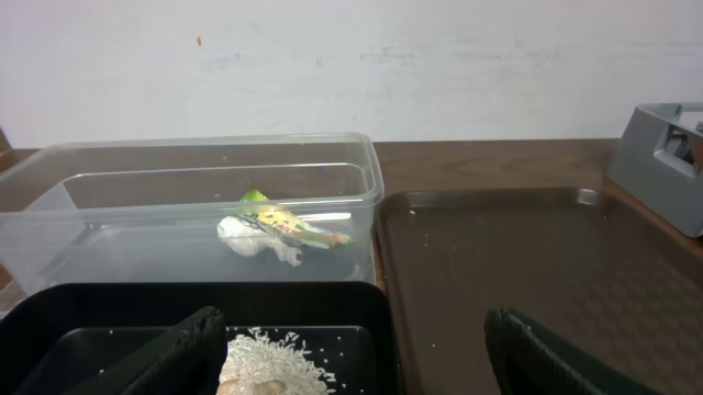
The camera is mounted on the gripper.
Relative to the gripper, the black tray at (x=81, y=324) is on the left.
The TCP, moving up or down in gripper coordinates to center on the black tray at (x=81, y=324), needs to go 14.5 centimetres down.
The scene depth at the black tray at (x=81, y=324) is 28.6 centimetres.
